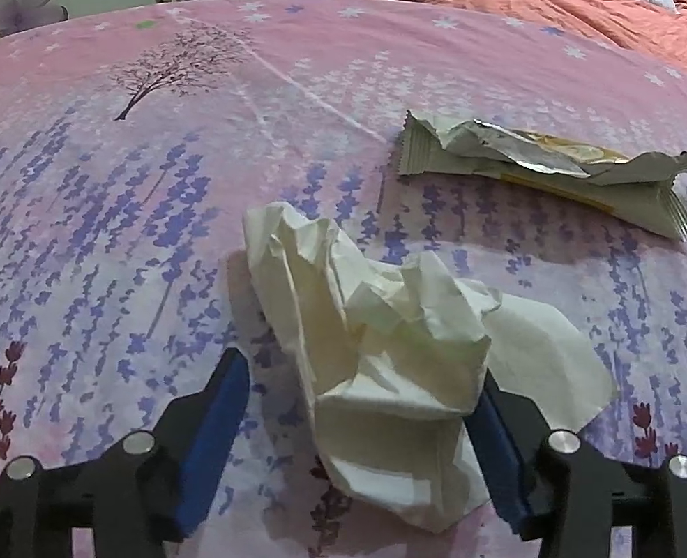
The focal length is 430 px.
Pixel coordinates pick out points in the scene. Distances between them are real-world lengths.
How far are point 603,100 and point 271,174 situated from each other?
221mm

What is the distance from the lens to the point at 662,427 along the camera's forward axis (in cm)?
11.2

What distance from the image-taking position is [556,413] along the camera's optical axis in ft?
0.375

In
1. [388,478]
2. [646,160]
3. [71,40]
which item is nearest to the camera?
[388,478]

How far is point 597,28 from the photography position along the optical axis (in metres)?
0.972

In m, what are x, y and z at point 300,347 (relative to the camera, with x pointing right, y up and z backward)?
(-0.011, -0.017, -0.109)

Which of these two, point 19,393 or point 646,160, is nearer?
point 19,393

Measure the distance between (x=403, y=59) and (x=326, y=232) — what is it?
180 mm

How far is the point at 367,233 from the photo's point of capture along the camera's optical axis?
16.0cm

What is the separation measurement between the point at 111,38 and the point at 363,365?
0.368 metres

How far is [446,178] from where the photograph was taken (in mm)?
178

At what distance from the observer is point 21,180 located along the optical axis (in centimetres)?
18.4

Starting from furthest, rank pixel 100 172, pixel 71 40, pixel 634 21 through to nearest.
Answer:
pixel 634 21 → pixel 71 40 → pixel 100 172

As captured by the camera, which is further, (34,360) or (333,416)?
(34,360)

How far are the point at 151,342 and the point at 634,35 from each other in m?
1.556

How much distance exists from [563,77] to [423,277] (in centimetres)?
23.6

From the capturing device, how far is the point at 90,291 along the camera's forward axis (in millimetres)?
144

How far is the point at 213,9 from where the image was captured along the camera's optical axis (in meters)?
0.312

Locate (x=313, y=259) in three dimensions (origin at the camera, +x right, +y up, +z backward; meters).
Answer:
(-0.008, 0.005, -0.118)

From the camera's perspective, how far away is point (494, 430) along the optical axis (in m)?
0.082

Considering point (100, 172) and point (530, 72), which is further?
point (530, 72)

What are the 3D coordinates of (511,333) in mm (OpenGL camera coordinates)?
(51, -17, -123)

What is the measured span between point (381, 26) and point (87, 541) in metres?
0.338
